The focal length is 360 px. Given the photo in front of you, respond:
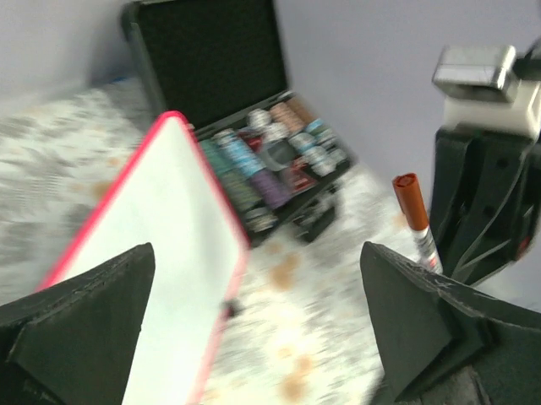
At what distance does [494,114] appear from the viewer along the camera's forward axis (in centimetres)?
23.7

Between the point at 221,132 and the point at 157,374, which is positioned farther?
the point at 221,132

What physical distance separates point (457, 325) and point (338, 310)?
1.931ft

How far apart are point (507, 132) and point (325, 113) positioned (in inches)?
27.27

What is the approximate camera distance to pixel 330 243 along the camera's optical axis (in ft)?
2.312

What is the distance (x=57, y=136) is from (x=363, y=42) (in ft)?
2.026

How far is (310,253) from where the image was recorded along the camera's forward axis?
2.199 feet

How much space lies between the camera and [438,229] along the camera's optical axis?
0.862ft

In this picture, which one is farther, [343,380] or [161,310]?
[343,380]

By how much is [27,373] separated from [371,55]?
829 mm

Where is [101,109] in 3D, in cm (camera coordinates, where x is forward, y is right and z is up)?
(62.4, -29.5, 16.2)

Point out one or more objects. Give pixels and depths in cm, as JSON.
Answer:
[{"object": "marker", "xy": [415, 221], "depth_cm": 20.9}, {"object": "board", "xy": [173, 244], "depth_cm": 39.7}]

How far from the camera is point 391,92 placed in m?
0.794

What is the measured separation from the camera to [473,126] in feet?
0.822

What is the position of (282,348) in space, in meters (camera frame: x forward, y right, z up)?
(0.557, 0.019, -0.226)

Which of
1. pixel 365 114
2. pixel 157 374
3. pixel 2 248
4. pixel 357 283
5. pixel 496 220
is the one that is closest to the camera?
pixel 496 220

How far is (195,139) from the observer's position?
0.606m

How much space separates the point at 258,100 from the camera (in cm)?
73.1
